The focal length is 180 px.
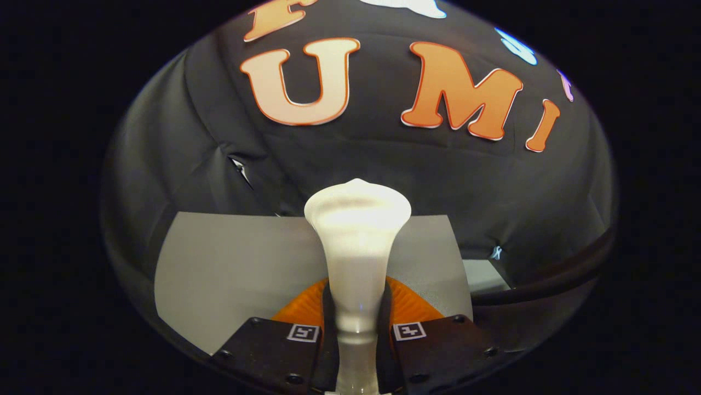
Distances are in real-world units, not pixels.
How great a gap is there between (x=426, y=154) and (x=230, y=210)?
81.8cm

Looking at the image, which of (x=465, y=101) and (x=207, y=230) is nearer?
(x=207, y=230)

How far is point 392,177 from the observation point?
606 millimetres

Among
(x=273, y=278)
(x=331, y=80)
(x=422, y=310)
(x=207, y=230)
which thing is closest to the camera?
(x=422, y=310)

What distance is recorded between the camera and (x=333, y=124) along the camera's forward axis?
503 mm

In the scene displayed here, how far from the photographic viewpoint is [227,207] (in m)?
0.640

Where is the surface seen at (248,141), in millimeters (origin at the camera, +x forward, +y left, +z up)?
(602, 442, 297)

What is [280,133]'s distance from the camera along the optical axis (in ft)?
1.845

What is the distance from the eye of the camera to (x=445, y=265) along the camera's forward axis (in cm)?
19.5

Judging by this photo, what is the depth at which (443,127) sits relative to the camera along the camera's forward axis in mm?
418

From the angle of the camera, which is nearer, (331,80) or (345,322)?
(345,322)

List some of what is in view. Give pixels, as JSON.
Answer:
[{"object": "garment steamer", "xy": [357, 241]}]

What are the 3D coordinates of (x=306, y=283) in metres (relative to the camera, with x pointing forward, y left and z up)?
(0.194, 0.059, -0.110)

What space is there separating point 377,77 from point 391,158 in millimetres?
298

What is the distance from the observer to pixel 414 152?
50.9 cm

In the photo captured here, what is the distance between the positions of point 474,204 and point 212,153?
3.556ft

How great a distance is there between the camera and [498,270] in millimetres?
580

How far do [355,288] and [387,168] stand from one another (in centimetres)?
53.0
